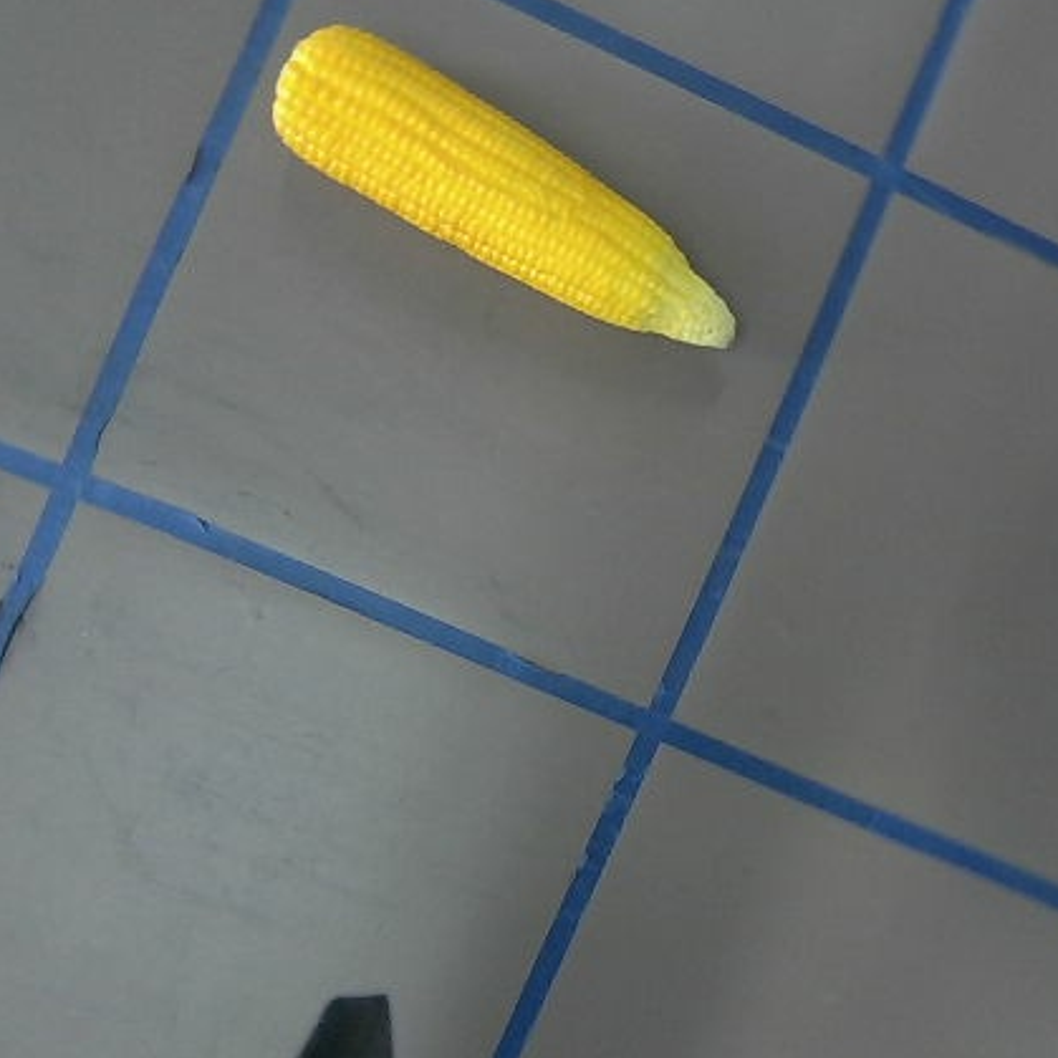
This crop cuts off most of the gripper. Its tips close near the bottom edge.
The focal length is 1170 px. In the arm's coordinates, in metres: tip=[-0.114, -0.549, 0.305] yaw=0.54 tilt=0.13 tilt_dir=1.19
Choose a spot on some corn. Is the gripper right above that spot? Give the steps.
Corn: at (374, 117)
Spot straight below the gripper: (601, 725)
Error right in the image ≈ -0.079 m
Error up in the image ≈ 0.219 m
Image right, in the arm's axes = (cos(yaw), sin(yaw)) = (cos(0.54), sin(0.54)) = (0.858, 0.514)
Image up, in the arm's axes = (-sin(yaw), cos(yaw)) = (-0.514, 0.858)
Move = error right × image right + error up × image up = -0.079 × (0.858, 0.514) + 0.219 × (-0.514, 0.858) = (-0.180, 0.147) m
Target = tip + move = (-0.114, -0.549) + (-0.180, 0.147) = (-0.294, -0.402) m
Distance to move = √((-0.180)² + 0.147²) = 0.232 m
Lined up (within 0.02 m)? 0.232 ≥ 0.02, so no
